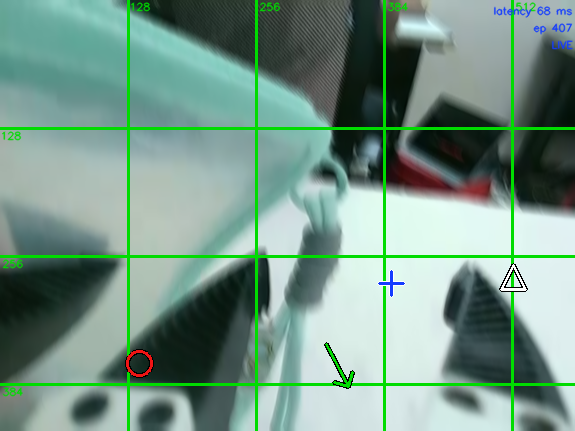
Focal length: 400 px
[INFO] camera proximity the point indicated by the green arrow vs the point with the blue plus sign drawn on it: the point indicated by the green arrow
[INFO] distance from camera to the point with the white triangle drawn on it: 0.375 m
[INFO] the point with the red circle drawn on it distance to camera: 0.088 m
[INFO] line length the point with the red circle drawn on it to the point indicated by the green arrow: 0.204 m
